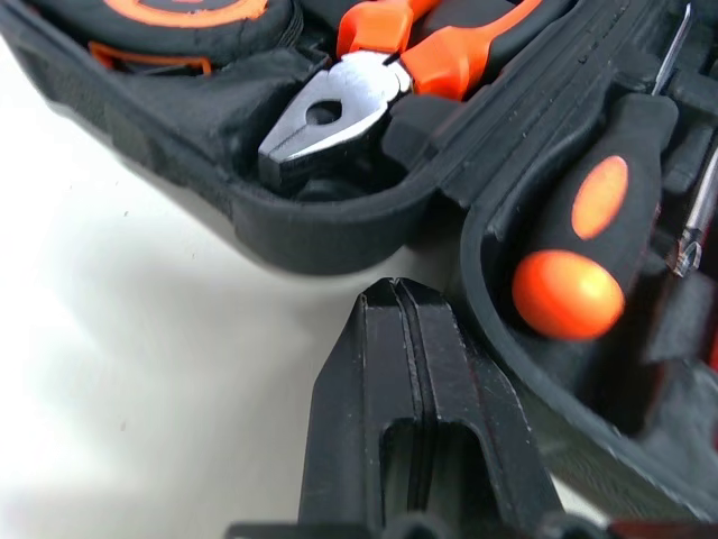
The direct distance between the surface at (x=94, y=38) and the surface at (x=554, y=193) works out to 0.112 m.
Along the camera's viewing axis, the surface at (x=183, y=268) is 0.102 m out.
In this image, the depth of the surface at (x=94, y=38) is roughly 0.102 m.
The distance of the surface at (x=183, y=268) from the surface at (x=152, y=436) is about 0.037 m.
